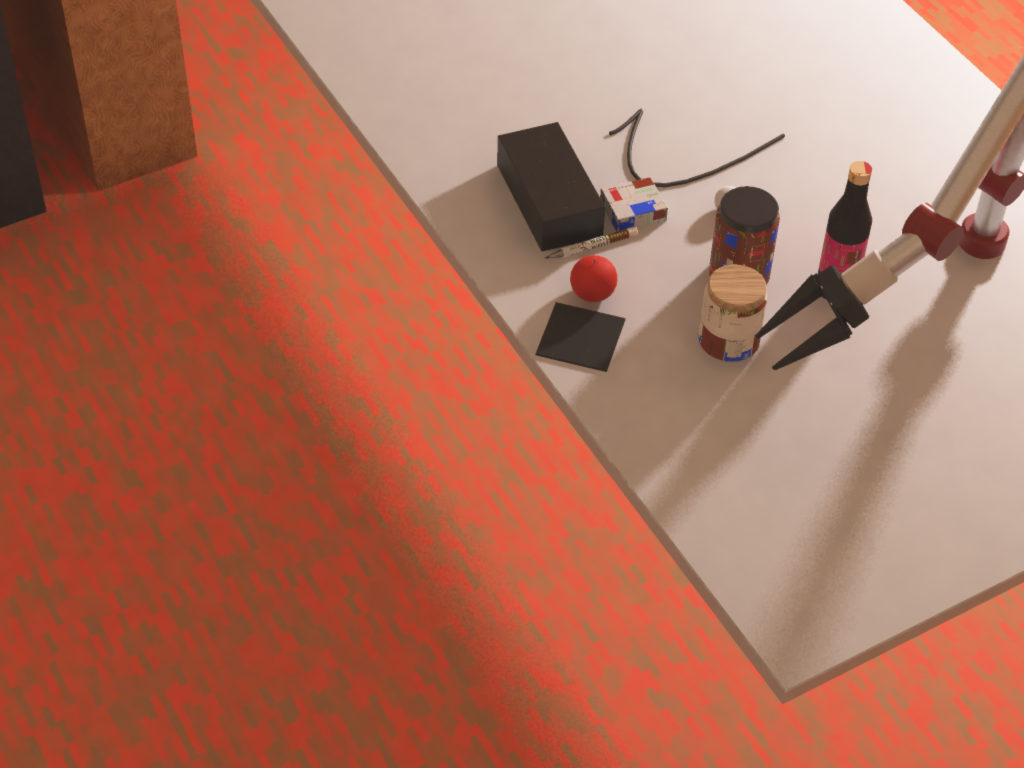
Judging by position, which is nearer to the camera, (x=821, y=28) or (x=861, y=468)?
(x=861, y=468)

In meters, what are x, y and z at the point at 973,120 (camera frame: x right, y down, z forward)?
(0.717, -0.410, 3.052)

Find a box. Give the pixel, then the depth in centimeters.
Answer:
(634, 204), 287.4 centimeters

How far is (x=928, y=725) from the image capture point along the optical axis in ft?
10.93

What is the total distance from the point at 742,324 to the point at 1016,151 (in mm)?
463

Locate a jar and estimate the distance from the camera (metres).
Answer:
[732,313], 2.638 metres

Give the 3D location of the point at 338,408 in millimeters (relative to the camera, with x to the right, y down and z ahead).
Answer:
(-333, 47, 3765)

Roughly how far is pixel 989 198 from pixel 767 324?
429 mm

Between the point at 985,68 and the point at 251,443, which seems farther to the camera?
the point at 985,68

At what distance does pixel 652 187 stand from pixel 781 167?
0.22 metres

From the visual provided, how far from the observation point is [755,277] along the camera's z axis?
8.727 feet

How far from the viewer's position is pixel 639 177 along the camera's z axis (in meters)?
2.94

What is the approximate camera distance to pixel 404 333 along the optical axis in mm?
3896

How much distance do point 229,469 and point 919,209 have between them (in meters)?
1.61

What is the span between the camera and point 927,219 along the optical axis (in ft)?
8.16

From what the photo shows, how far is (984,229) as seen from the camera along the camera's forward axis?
2825 mm

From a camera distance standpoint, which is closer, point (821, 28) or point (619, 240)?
point (619, 240)

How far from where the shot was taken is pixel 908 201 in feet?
9.61

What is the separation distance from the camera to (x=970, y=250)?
2847mm
